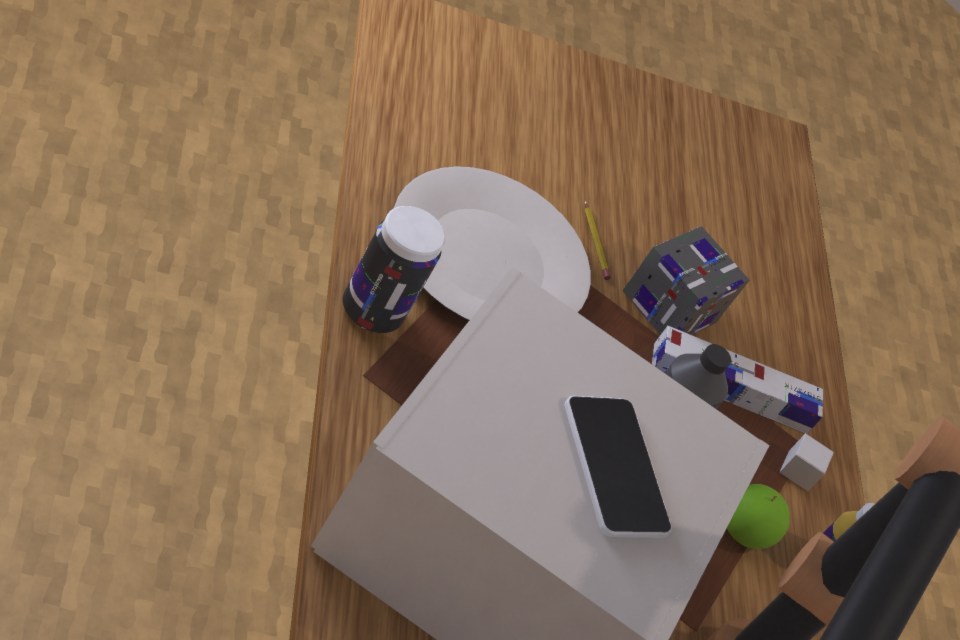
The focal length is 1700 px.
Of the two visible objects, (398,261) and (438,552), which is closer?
(438,552)

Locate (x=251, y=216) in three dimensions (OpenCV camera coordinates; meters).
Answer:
(-0.423, -0.192, 3.147)

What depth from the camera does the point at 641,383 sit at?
5.419ft

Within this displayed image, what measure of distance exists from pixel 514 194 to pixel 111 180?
128.6 centimetres

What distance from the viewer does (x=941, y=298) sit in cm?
380.0

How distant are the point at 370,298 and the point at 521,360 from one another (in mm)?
224

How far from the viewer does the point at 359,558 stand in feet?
5.170

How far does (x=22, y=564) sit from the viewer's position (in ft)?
8.308

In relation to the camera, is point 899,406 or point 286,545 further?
point 899,406

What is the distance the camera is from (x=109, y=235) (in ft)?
9.804

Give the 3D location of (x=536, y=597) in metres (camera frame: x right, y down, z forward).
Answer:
(0.050, 0.244, 1.494)

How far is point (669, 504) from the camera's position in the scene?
156.8 cm

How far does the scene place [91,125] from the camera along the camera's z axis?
10.282 ft

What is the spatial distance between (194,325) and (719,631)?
1.477 m

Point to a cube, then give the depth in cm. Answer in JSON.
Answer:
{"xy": [806, 462], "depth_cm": 187.8}

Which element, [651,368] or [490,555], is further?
[651,368]

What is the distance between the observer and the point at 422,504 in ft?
4.894

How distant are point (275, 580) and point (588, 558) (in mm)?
1279

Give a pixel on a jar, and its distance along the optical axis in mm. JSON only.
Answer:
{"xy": [394, 269], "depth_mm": 1723}
